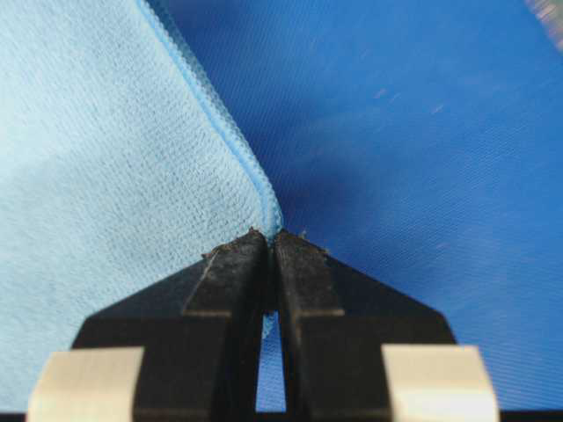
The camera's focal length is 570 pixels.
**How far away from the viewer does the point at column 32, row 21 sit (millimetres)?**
178 millimetres.

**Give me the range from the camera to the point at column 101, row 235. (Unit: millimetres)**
172 millimetres.

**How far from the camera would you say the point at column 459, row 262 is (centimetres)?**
19.2 centimetres.

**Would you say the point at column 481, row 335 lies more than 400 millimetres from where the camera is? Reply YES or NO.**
NO.

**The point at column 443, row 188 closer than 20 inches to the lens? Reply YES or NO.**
YES.

